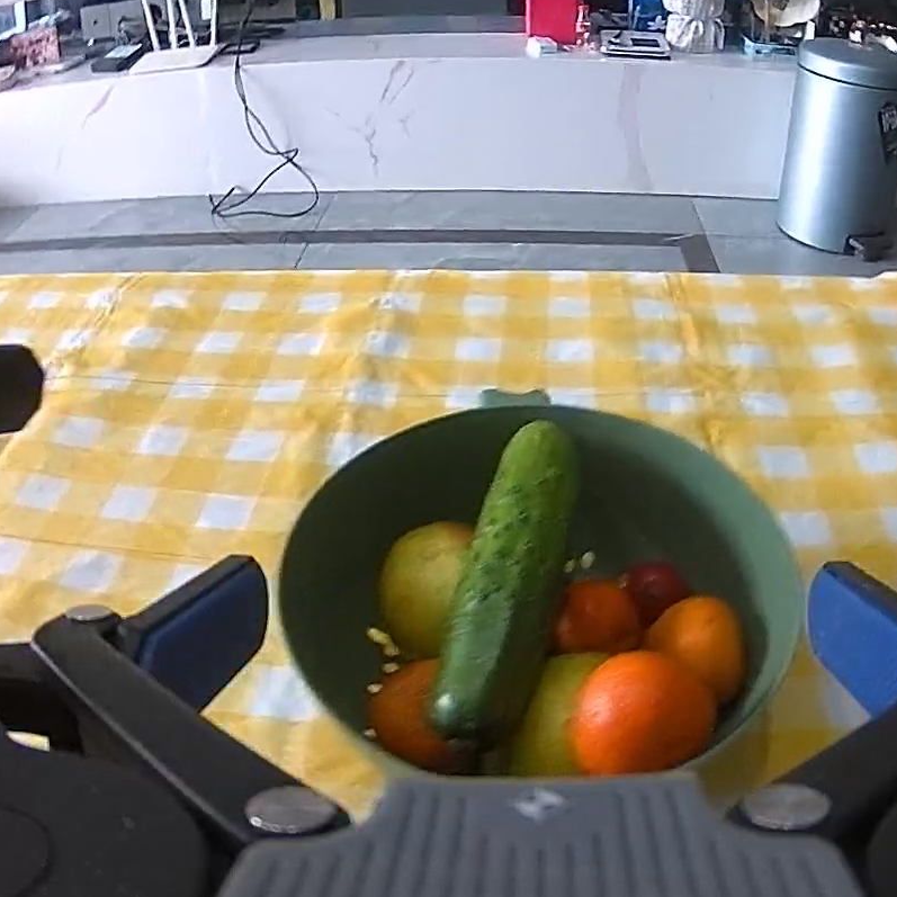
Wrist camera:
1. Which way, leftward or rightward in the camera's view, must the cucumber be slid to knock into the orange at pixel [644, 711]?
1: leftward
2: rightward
2
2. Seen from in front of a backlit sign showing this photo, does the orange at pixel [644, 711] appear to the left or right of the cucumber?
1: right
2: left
1
